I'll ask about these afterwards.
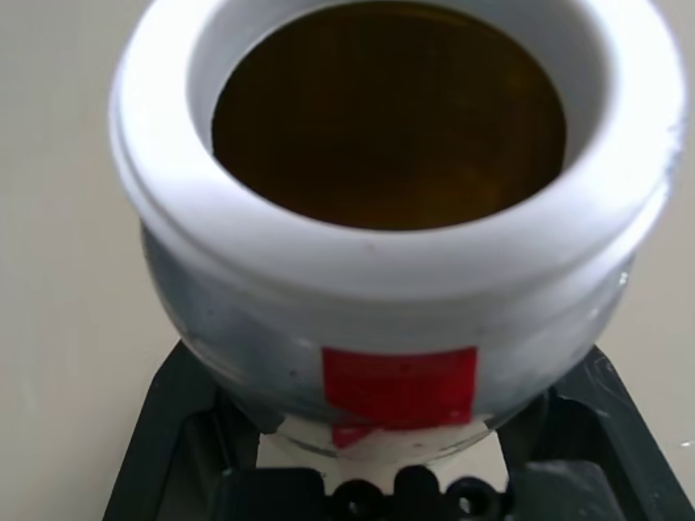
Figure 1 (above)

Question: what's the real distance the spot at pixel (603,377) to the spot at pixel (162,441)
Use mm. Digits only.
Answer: 69

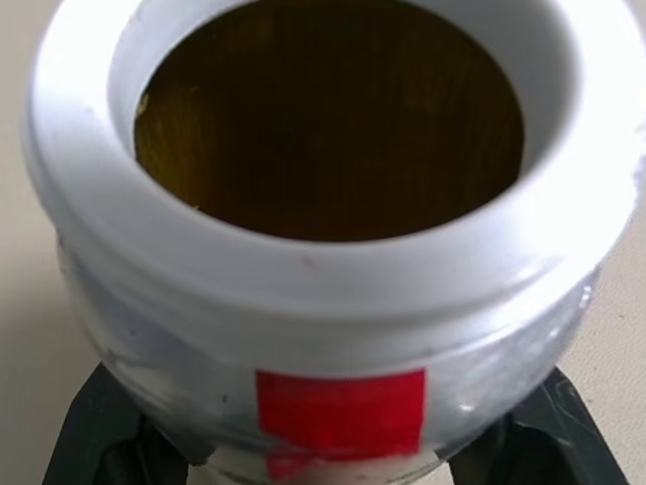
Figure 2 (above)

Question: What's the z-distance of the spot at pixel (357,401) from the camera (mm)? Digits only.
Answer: 55

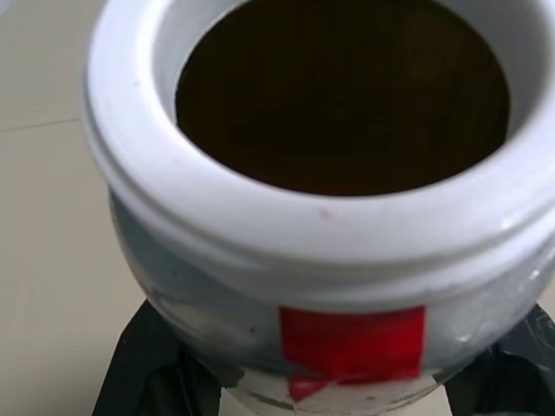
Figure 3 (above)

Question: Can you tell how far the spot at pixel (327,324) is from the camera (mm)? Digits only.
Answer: 54

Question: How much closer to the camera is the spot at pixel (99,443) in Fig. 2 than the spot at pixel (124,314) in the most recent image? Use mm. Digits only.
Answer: 161

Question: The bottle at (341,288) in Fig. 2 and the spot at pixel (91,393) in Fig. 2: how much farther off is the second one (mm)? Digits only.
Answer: 38

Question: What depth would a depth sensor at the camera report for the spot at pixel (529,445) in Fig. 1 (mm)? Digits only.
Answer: 86

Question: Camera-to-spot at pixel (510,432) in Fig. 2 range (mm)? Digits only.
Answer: 82

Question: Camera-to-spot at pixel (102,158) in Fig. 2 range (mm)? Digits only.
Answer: 53

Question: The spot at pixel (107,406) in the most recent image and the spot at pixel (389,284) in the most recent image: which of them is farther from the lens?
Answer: spot at pixel (107,406) in the most recent image

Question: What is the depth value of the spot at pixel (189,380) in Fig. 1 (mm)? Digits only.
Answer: 87

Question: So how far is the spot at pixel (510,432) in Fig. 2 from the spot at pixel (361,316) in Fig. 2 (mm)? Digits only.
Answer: 46

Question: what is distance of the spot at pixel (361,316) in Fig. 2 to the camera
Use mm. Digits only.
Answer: 48

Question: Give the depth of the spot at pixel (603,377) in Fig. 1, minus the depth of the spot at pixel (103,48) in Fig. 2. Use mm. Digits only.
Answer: 24

